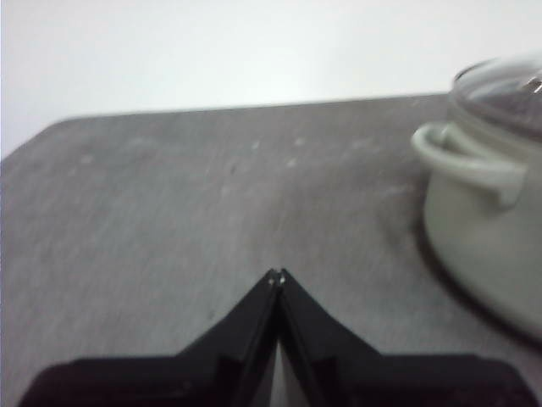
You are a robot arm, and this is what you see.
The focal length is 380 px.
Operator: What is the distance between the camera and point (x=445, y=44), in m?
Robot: 0.690
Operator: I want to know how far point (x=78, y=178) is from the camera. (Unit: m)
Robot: 0.491
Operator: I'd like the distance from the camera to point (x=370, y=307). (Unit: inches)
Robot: 11.2
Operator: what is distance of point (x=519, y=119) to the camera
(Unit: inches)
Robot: 8.1
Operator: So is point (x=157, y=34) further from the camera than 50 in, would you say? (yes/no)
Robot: no
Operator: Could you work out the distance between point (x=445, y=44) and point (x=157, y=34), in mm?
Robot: 504
